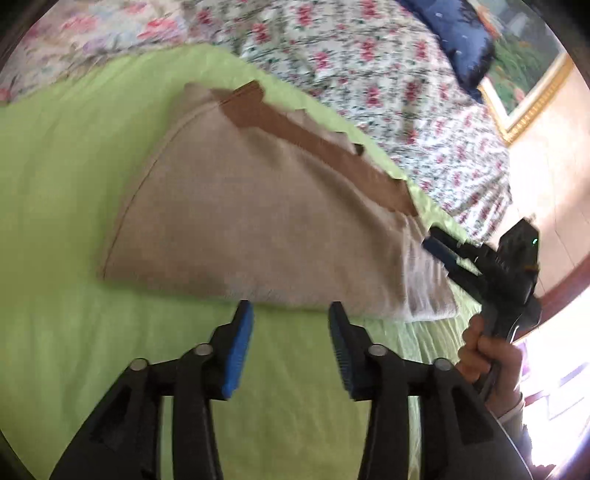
How far away does the beige fleece garment at (x=251, y=218) sit from the point where this was shot?
Answer: Maybe 18.4 centimeters.
Estimate the distance between the camera and the floral quilt at (x=369, y=67).
Answer: 35.1 centimeters or so.
Estimate how far from the lens the surface at (x=128, y=295) is.
Answer: Approximately 11.4 centimeters.
Could you figure out which of the surface at (x=259, y=225) and the surface at (x=145, y=295) is farther away?
Answer: The surface at (x=259, y=225) lies farther out.
In this image, is the surface at (x=407, y=286) over 21 centimeters away from the camera? Reply YES or NO.
Answer: YES.
Camera distance of the surface at (x=323, y=380)?
Answer: Maybe 15.5 centimeters.
Looking at this photo, what's the depth of the surface at (x=309, y=323)?
Answer: The camera is 18.0 centimeters from the surface at (x=309, y=323).
